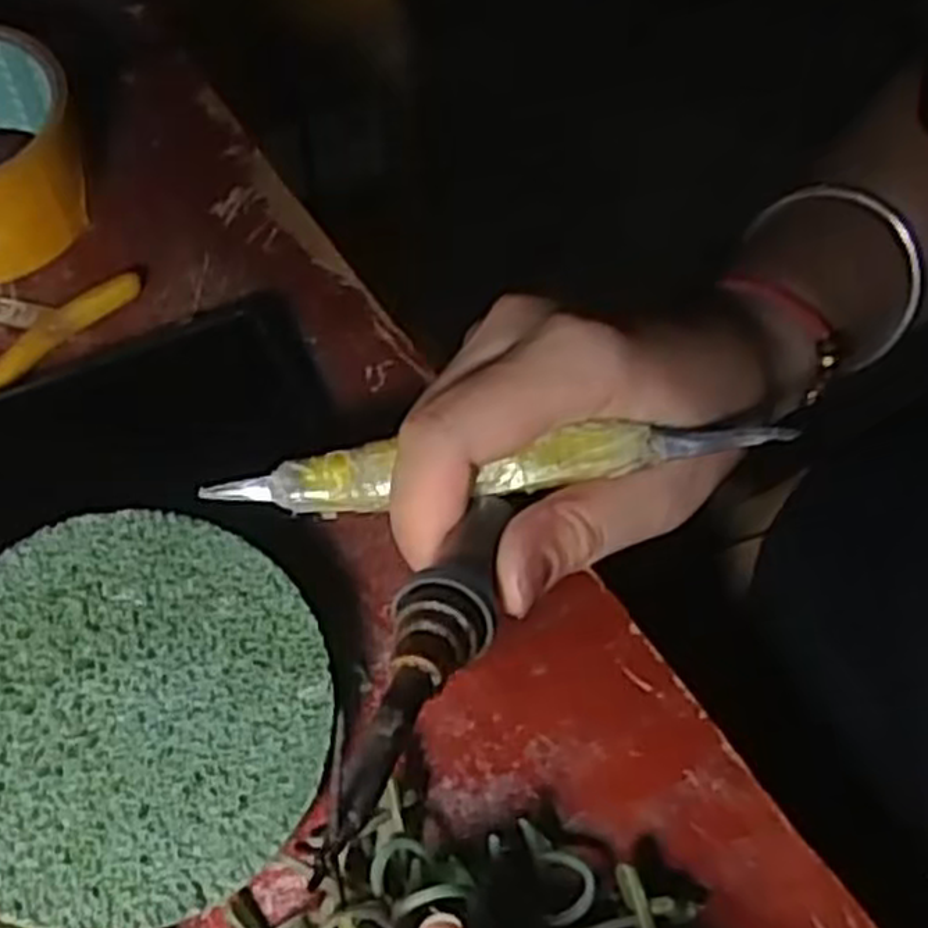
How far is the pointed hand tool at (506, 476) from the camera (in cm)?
27.1
